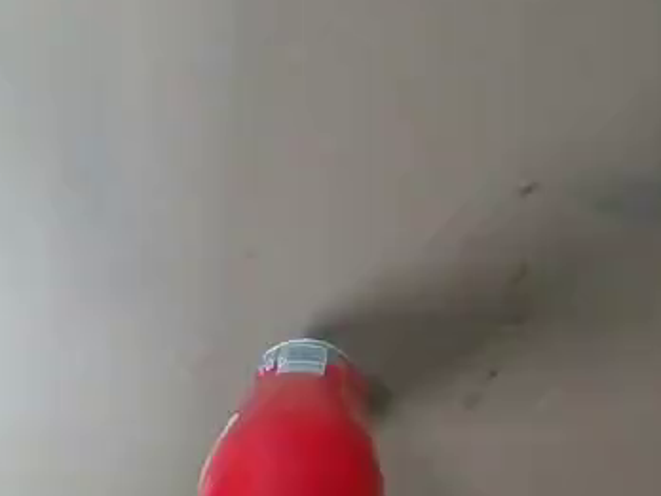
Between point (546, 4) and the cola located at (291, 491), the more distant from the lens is point (546, 4).
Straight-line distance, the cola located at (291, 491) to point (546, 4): 23.0 centimetres.
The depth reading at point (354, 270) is 32.2 centimetres.
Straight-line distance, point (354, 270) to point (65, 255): 12.8 centimetres.
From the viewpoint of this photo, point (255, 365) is 32.7 centimetres away.
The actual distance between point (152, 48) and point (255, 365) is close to 14.2 centimetres.
